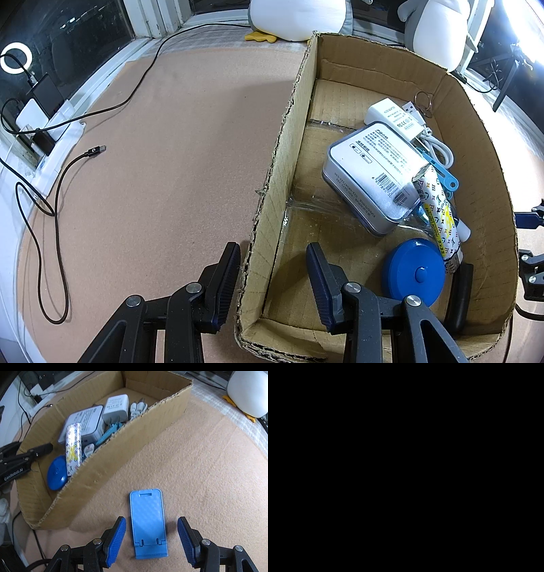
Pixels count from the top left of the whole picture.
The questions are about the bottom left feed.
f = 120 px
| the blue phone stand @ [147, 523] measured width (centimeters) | 3.7 |
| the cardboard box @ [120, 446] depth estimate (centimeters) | 9.6 |
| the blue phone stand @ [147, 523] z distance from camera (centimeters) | 12.4 |
